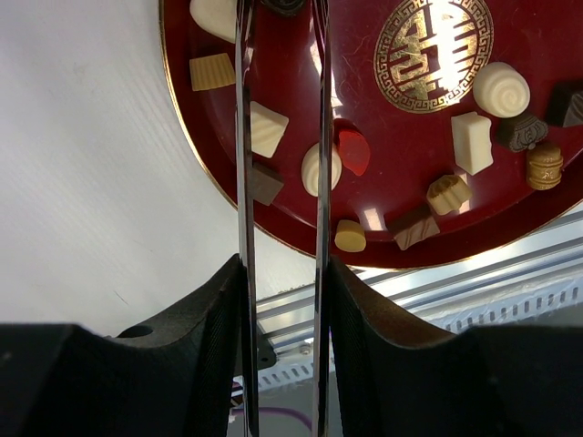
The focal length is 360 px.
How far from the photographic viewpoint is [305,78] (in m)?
0.21

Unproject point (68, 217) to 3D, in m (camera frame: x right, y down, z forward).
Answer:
(-0.165, -0.002, 0.262)

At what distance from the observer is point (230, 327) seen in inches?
4.07

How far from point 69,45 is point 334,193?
185 millimetres

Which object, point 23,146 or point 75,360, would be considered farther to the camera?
point 23,146

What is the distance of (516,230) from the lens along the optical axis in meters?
0.27

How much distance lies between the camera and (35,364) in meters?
0.03

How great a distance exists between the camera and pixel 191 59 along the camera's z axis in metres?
0.19

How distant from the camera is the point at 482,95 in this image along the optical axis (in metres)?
0.22

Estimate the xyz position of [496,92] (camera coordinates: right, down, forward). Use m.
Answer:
(0.122, -0.076, 0.210)

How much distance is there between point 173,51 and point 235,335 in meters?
0.15

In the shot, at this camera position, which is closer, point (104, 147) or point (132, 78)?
point (132, 78)

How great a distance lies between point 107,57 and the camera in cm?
20.3

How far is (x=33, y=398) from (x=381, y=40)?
22.2 cm

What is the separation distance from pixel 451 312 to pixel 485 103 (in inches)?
8.23

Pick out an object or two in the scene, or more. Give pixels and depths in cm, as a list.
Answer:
- gold emblem [433, 50]: 20.8 cm

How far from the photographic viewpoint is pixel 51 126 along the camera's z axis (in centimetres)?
22.3

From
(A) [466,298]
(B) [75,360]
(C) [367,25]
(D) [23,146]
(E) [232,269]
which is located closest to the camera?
(B) [75,360]
